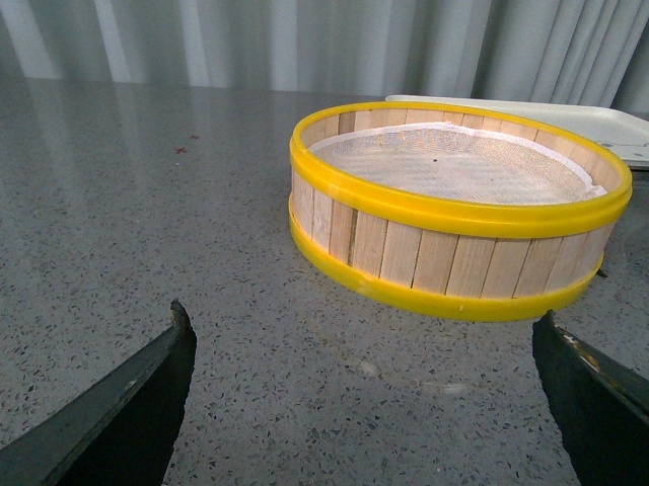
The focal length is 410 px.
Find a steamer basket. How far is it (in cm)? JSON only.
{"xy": [464, 260], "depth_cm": 19.9}
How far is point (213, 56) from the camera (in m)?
0.687
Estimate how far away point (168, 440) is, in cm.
8.6
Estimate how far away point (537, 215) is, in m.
0.186
